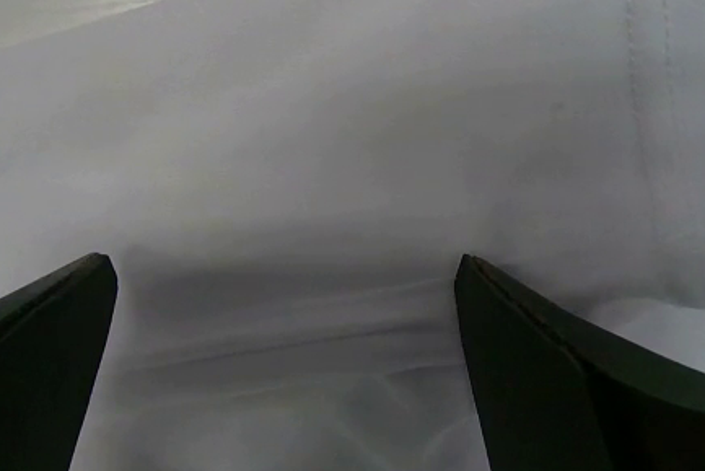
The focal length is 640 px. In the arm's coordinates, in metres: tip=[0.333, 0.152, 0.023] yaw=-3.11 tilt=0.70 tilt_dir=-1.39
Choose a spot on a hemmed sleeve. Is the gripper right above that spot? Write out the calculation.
Hemmed sleeve: pixel (679, 80)
Going straight down, the gripper lands at: (291, 260)
Offset right in the picture ≈ 0.088 m
Offset up in the picture ≈ 0.046 m
Picture right, in the arm's axes = (cos(yaw), sin(yaw)) = (cos(-3.11), sin(-3.11)) = (-1.000, -0.032)
Picture up, in the arm's axes = (-sin(yaw), cos(yaw)) = (0.032, -1.000)
Move = offset right · picture right + offset up · picture up = 0.088 · (-1.000, -0.032) + 0.046 · (0.032, -1.000) = (-0.087, -0.049) m
New position = tip + move = (0.333, 0.152) + (-0.087, -0.049) = (0.246, 0.103) m
Distance to move = √((-0.087)² + (-0.049)²) = 0.100 m
Lined up (within 0.02 m)? 0.100 ≥ 0.02, so no
